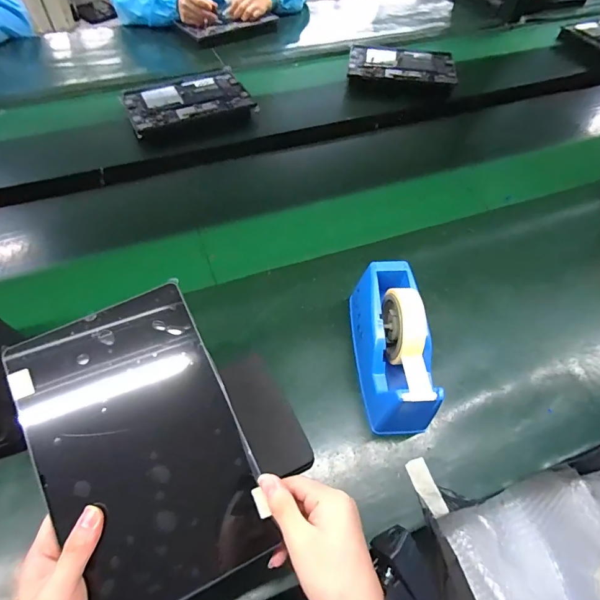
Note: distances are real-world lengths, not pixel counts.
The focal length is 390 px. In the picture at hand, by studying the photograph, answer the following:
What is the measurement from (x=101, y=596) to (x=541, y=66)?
1.593m

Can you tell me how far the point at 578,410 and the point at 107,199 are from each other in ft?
2.686

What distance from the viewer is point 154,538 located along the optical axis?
303 millimetres

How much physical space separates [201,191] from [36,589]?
27.15 inches

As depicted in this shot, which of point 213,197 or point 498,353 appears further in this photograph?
point 213,197

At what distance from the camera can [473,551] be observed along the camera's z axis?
0.489m

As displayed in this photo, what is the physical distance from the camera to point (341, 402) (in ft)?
1.597

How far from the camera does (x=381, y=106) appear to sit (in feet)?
3.206

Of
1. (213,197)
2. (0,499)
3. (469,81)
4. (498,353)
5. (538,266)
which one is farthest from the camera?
(469,81)

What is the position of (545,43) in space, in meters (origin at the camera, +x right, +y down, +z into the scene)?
(0.712, -0.744, 1.185)

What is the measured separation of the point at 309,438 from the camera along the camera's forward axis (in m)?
0.455

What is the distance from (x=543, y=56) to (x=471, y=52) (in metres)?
0.205

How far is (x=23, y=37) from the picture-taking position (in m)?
1.062

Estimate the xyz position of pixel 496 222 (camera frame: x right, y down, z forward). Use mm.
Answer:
(335, -131, 680)

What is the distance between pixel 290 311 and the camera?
0.552 m

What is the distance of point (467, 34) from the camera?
1236mm

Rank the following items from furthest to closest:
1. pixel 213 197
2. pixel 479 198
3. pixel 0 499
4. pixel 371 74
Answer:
pixel 371 74
pixel 213 197
pixel 479 198
pixel 0 499

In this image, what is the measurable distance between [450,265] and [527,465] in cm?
30.0

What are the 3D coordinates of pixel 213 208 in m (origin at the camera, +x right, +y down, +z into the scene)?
(-0.185, -0.193, 0.834)

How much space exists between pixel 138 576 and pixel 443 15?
5.154ft

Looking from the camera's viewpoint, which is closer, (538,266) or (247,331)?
(247,331)

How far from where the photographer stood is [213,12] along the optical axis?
1.037m
